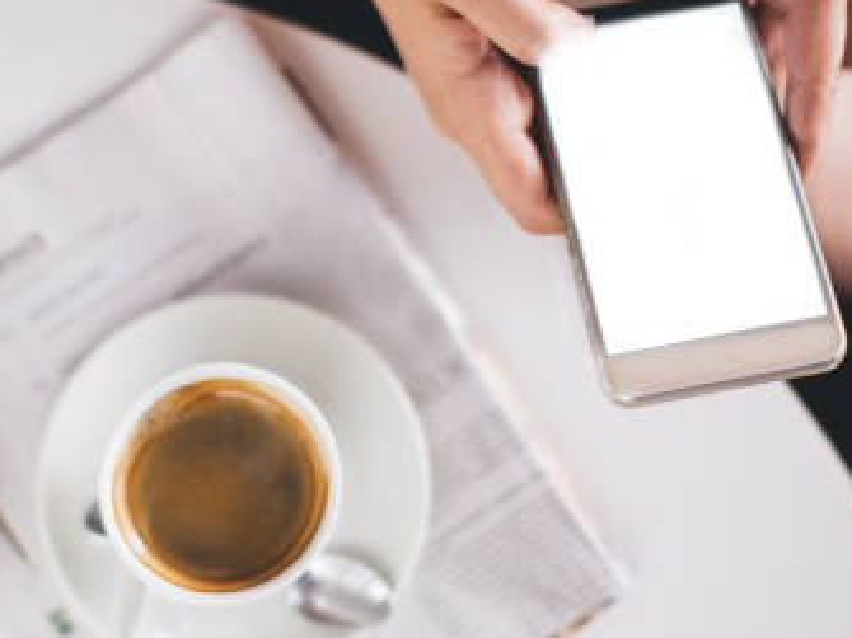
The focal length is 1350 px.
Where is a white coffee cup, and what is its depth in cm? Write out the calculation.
Pixel: (128, 532)
Endpoints: (120, 616), (298, 390)
Apparent size = √((298 − 120)² + (616 − 390)²) = 288 px
Actual size ≈ 10.1 cm
Depth = focal length × actual size / apparent size = 1350 × 10.1 / 288 = 47.3 cm
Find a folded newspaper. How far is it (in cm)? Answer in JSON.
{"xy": [286, 237], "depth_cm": 52.4}
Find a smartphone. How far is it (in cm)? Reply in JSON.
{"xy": [682, 184], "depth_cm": 45.0}
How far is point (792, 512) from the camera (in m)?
0.514
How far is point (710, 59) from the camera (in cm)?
45.6
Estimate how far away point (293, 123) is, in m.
0.521
